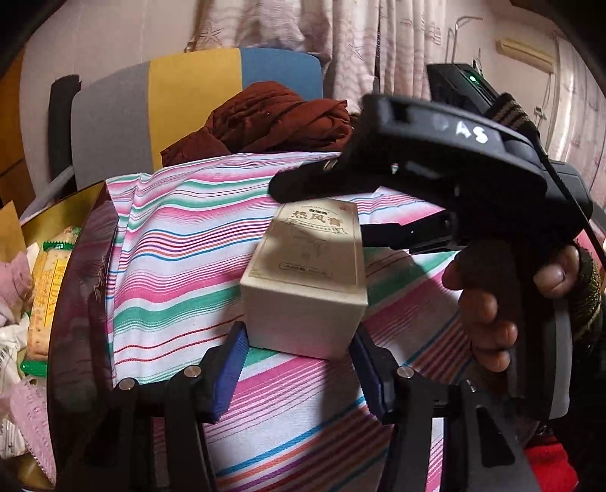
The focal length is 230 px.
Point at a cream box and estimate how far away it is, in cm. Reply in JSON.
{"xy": [307, 281], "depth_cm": 9.2}
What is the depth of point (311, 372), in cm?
11.1
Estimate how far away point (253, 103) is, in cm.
39.2
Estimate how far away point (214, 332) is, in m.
0.122
